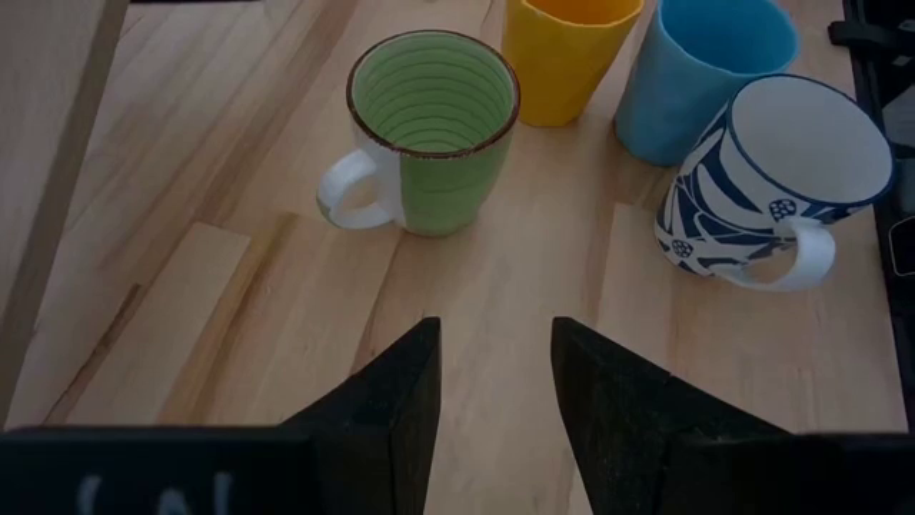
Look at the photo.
- If the image is given a quarter turn counterclockwise, would the green mug @ (433, 95) end up below or above the patterned mug @ (789, 162)?
- Below.
- Looking at this photo, which side of the green mug @ (433, 95) holds the patterned mug @ (789, 162), left or right?
- Right.
